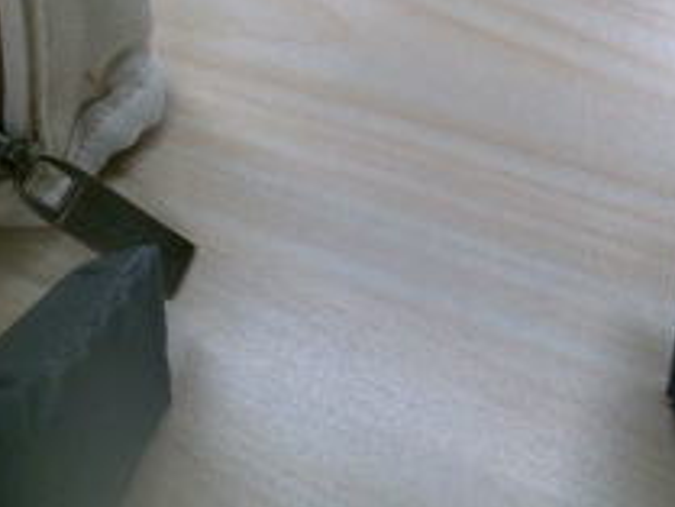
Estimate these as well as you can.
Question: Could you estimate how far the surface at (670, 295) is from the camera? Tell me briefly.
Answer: It's roughly 13.1 centimeters from the lens.

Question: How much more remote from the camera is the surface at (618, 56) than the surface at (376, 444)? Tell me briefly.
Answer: About 3.4 centimeters.

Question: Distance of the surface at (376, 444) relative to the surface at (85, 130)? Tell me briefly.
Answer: ~7.6 centimeters

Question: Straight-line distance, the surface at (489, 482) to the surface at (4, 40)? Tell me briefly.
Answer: Around 10.0 centimeters.

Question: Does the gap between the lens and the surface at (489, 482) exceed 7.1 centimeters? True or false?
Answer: true

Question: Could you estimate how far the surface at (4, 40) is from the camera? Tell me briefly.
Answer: It's 9.3 centimeters away.

